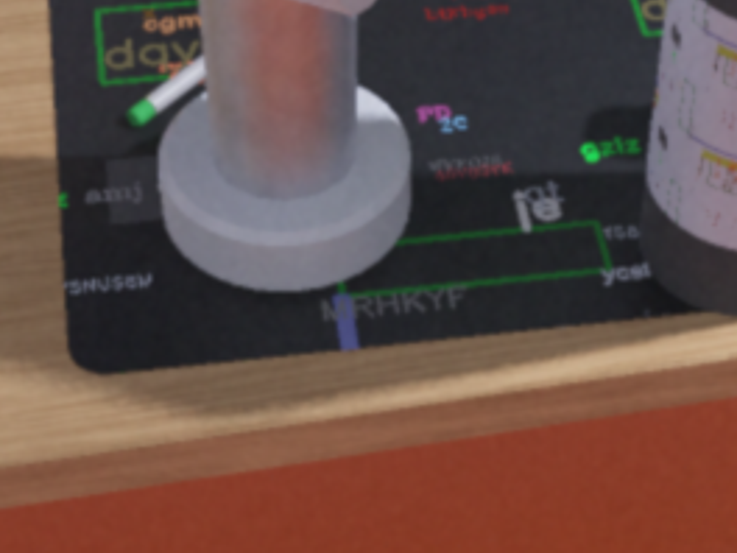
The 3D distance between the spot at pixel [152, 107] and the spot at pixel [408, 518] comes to thirty-one inches.
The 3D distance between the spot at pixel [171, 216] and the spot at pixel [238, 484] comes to thirty-three inches.
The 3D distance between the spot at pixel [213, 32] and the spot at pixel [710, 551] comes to thirty-seven inches.
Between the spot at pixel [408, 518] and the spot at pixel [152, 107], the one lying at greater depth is the spot at pixel [408, 518].
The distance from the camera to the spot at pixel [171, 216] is thirty-six inches.
